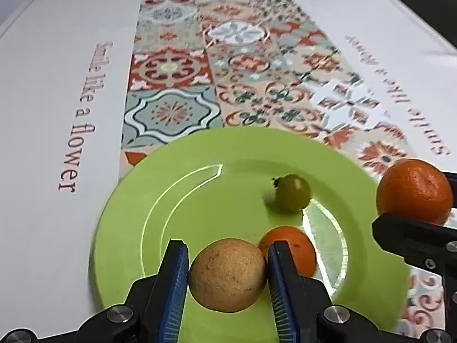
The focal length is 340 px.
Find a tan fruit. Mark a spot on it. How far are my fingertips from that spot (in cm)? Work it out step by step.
Where the fingertips would meet: pixel (226, 252), depth: about 13.1 cm
Tan fruit: pixel (226, 278), depth: about 11.0 cm
Ahead = object depth - fingertip depth = 11.0 - 13.1 = -2.1 cm
Right of the fingertips: about 0.0 cm
Down from the fingertips: about 0.4 cm
Distance = sqrt(ahead^2 + right^2 + down^2) = sqrt((-2.1)^2 + 0.0^2 + 0.4^2) = 2.1 cm
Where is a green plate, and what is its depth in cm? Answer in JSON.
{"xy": [204, 188], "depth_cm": 26.9}
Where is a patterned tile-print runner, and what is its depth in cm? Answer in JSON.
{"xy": [226, 49], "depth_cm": 44.5}
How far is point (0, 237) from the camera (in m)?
0.23
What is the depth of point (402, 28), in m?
0.57
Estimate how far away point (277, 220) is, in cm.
25.4
